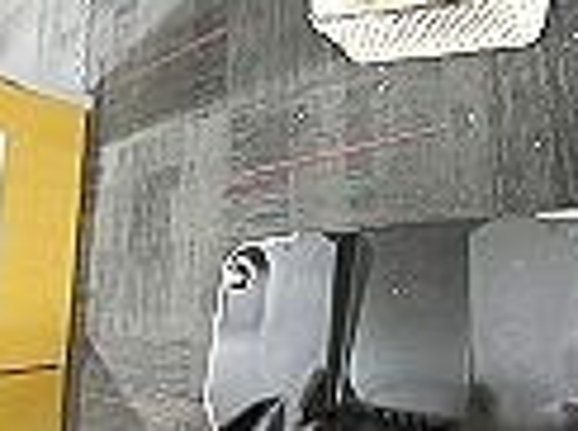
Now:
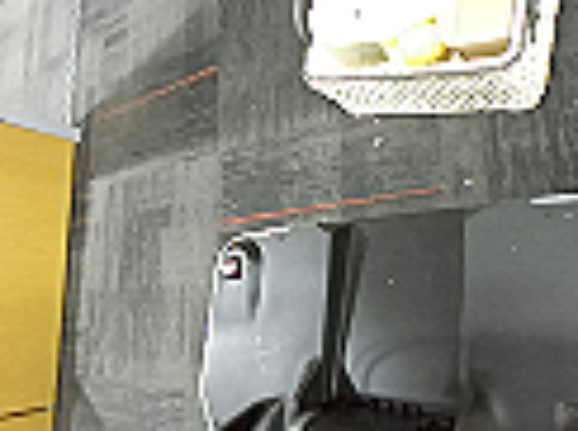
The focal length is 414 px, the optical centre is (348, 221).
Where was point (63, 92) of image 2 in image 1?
[76, 63]
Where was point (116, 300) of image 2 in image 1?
[126, 259]
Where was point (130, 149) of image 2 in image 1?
[141, 112]
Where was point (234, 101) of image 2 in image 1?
[243, 60]
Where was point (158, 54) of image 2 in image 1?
[168, 20]
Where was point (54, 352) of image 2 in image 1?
[66, 314]
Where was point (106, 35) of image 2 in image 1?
[117, 6]
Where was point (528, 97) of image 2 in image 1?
[528, 30]
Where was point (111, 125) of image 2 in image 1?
[122, 92]
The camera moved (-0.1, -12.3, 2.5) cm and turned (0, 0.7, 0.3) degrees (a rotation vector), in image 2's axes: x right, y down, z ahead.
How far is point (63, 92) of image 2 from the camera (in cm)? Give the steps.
Match in image 1: (76, 63)
Lens distortion: small
Without the rotation = (76, 63) rotated by (0, -0.7, -0.3) degrees = (68, 63)
Parallax in y = 63 - 92 = -29 px
Pixels from centre = 63 - 221 = -158 px
Depth = (focal length * move down - pixels from centre * move ahead) / parallax = (414 * (-12.3) - (-158) * 2.5) / (-29) = (-5092.2 - (-395)) / (-29) = -4697.2 / (-29) = 162.0 cm
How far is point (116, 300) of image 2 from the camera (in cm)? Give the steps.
Match in image 1: (126, 259)
Lens distortion: small
Without the rotation = (126, 259) rotated by (0, -0.7, -0.3) degrees = (120, 260)
Parallax in y = 260 - 300 = -40 px
Pixels from centre = 260 - 221 = 39 px
Depth = (focal length * move down - pixels from centre * move ahead) / parallax = (414 * (-12.3) - 39 * 2.5) / (-40) = (-5092.2 - 97.5) / (-40) = -5189.7 / (-40) = 129.7 cm
